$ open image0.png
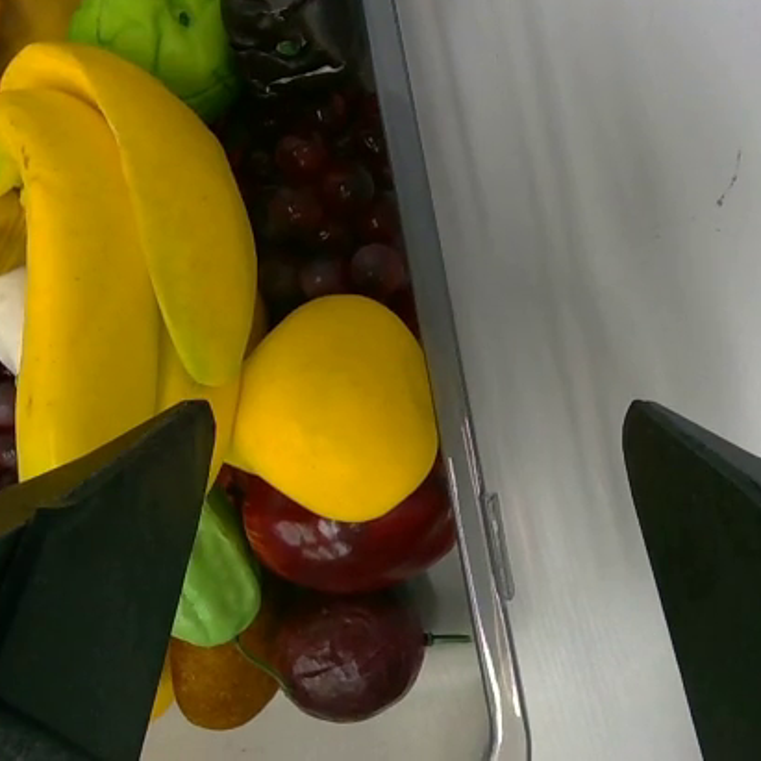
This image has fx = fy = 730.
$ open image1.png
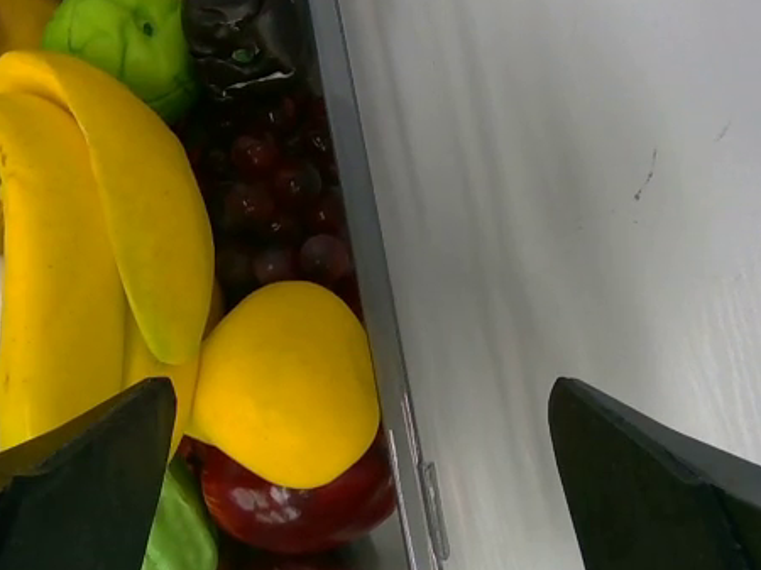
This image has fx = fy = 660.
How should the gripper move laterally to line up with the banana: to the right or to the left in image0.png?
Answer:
Left.
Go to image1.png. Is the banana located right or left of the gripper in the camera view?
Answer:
Left.
